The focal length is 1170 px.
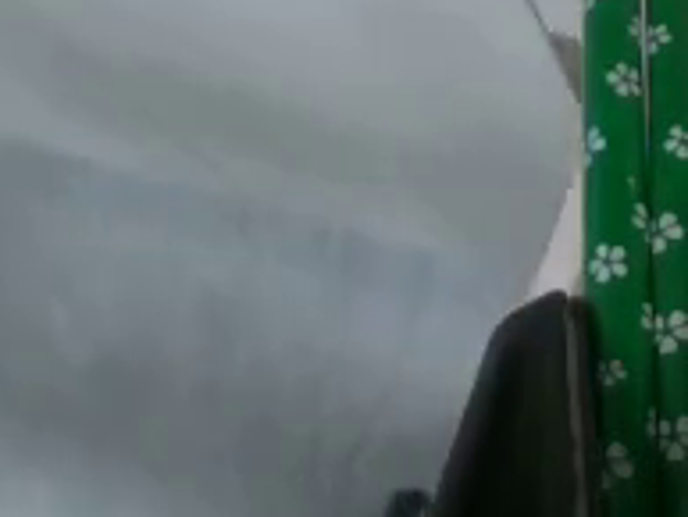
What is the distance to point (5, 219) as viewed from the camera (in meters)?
1.33

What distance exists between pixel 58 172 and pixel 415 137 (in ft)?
2.23

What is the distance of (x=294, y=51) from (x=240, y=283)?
54.1cm

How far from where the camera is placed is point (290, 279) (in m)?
1.16

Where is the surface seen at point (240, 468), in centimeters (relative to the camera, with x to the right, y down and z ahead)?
(-9.4, 20.2, 113.5)

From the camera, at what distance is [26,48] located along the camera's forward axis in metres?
0.90

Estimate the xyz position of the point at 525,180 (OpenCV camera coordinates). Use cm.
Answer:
(11.3, -4.8, 71.4)

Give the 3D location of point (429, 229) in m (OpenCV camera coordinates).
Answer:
(0.071, -0.022, 0.948)

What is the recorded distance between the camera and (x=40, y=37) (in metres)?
0.85

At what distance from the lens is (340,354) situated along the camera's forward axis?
44.06 inches

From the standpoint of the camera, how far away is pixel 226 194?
122.1 cm

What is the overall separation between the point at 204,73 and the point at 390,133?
0.13 m

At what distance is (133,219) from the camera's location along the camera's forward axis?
1261 mm

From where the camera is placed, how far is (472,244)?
0.94 m

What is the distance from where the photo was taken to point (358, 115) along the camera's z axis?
740 millimetres
